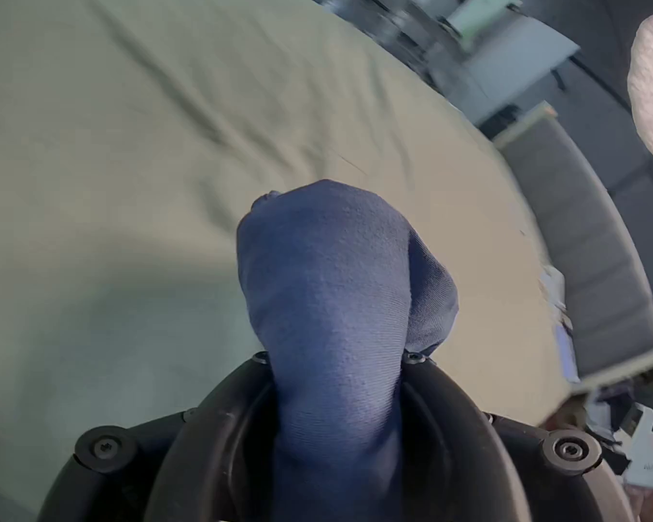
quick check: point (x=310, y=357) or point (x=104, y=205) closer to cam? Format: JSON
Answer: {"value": "point (x=310, y=357)"}
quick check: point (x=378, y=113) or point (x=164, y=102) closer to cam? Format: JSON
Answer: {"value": "point (x=164, y=102)"}
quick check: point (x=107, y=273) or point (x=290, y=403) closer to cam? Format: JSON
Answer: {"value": "point (x=290, y=403)"}
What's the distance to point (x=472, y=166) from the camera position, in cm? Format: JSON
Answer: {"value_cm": 67.1}
